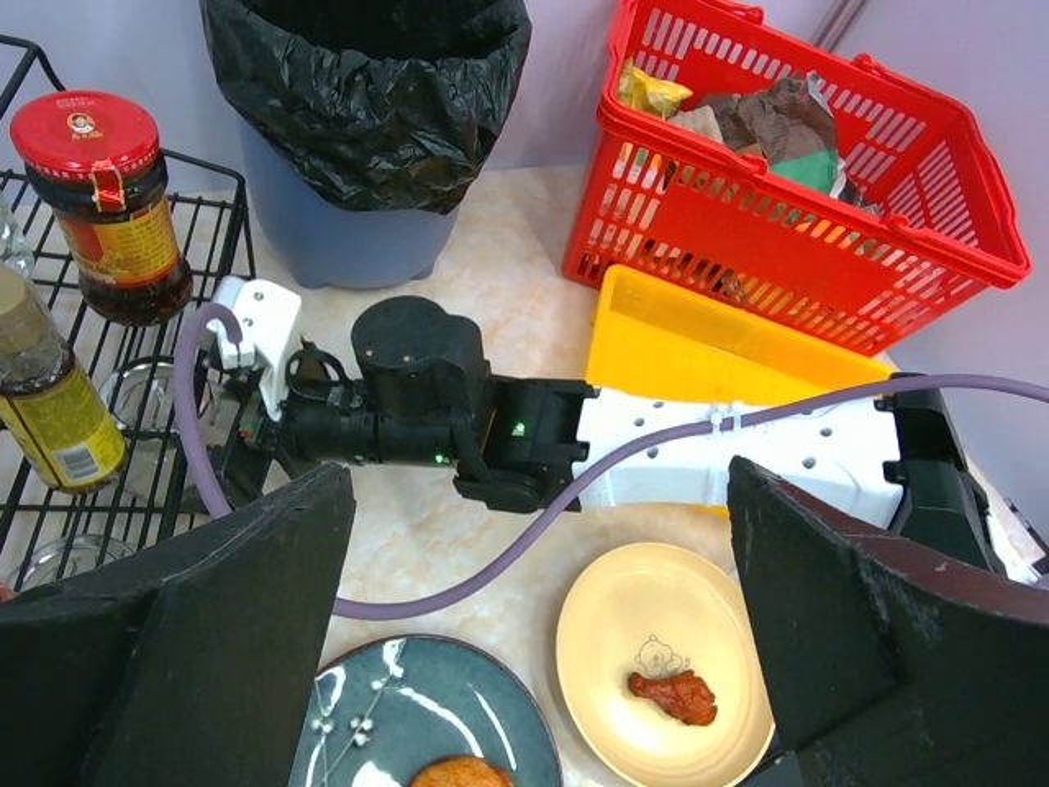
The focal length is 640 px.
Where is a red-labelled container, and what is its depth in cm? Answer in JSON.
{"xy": [679, 209], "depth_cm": 63.6}
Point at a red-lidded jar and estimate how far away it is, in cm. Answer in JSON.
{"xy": [86, 143], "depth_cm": 32.6}
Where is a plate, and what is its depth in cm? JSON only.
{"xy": [653, 610], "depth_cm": 56.6}
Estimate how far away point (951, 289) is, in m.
0.639
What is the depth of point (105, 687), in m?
0.066
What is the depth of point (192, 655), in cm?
8.2
